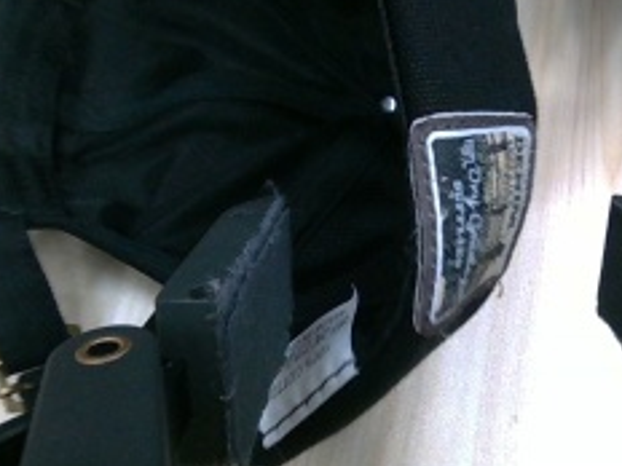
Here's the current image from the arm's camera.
From the camera, how far is the surface at x=505, y=456? Measure in cm.
Answer:
The distance from the camera to the surface at x=505, y=456 comes out to 17.0 cm.
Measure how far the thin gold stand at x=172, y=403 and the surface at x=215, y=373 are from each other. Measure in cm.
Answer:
I can't tell, because I don't see any thin gold stand.
Give the pixel coordinates of the cap.
Answer:
x=205, y=54
Please tell me the depth of the surface at x=296, y=231 as seen from the camera. Measure in cm.
Answer:
From where the picture was taken, the surface at x=296, y=231 is about 20.3 cm away.
